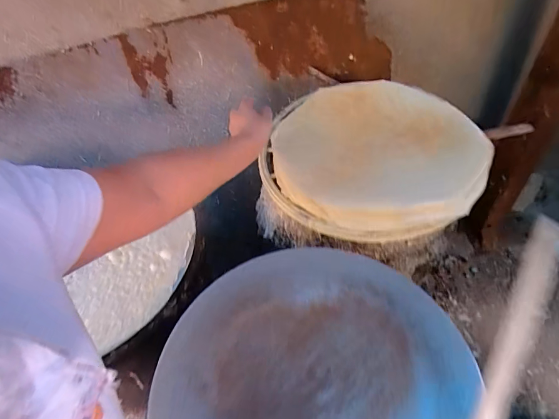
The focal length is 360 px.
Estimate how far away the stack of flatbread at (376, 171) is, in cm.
65.1
